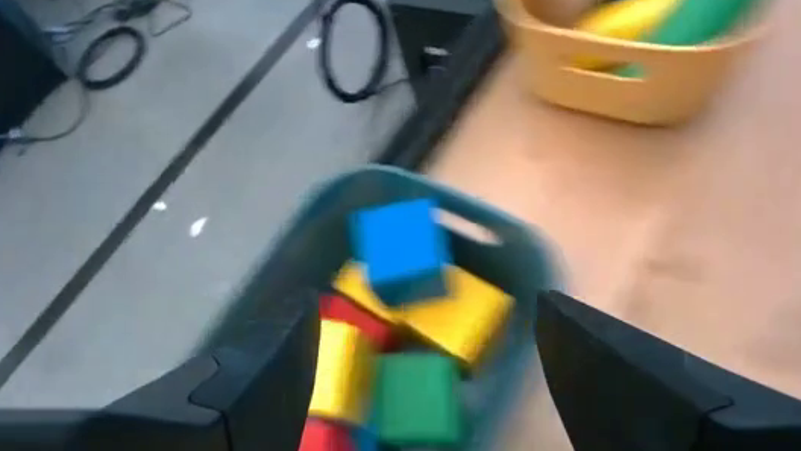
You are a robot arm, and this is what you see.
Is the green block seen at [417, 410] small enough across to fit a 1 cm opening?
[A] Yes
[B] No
[B] No

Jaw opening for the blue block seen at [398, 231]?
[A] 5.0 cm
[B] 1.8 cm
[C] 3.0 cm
[C] 3.0 cm

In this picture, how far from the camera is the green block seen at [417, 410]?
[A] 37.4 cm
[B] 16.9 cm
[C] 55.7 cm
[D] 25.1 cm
[B] 16.9 cm

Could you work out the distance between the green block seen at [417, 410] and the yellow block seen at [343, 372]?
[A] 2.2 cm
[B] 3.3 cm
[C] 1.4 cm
[B] 3.3 cm

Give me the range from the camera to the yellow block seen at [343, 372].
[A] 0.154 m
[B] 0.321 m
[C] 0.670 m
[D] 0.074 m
[A] 0.154 m

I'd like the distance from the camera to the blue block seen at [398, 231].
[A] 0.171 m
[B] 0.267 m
[A] 0.171 m

